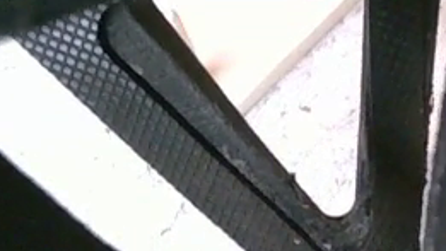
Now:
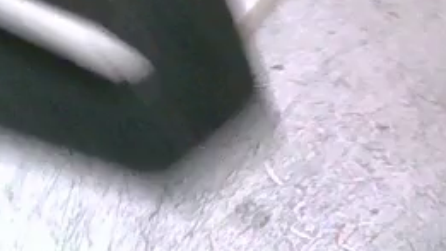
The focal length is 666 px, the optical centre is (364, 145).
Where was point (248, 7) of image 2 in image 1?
[289, 49]
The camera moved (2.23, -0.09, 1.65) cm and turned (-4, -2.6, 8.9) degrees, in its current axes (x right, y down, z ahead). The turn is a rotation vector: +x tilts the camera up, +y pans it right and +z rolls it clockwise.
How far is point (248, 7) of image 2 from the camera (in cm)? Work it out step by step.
Match in image 1: (289, 49)
Lens distortion: small
Corrected for the turn = (289, 49) rotated by (4, 2.6, -8.9) degrees = (301, 12)
Disparity in x = 301 − 248 = 53 px
Pixels from centre = 301 − 364 = -63 px
Depth = (focal length × move right − pixels from centre × move ahead) ÷ disparity = (666 × 2.23 − (-63) × 1.65) ÷ 53 = (1485.18 − (-103.95)) ÷ 53 = 1589.13 ÷ 53 = 30.0 cm
